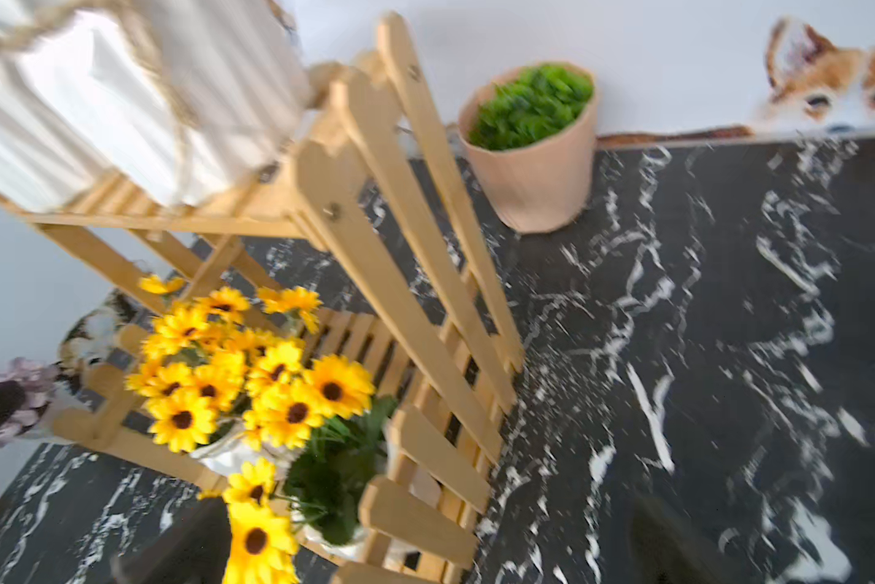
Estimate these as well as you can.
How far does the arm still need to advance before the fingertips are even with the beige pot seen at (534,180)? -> About 13.0 inches
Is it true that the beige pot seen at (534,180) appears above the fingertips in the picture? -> Yes
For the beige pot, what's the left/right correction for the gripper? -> Right by 3.8 inches
